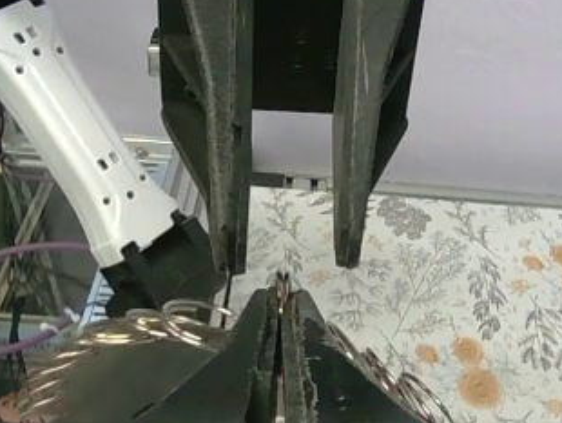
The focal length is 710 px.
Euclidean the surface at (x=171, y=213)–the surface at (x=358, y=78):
38.9 cm
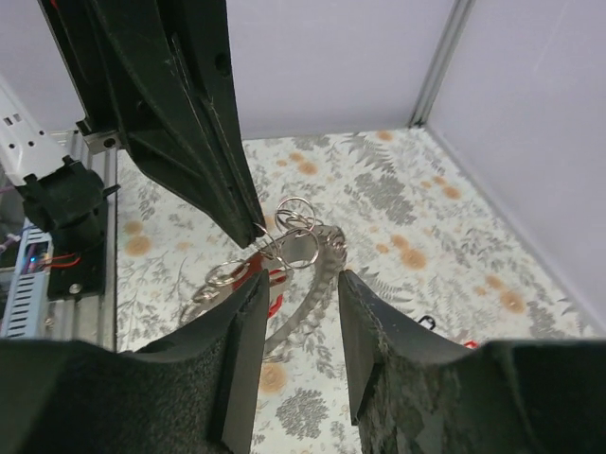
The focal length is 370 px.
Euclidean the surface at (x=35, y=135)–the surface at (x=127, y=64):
38.7 cm
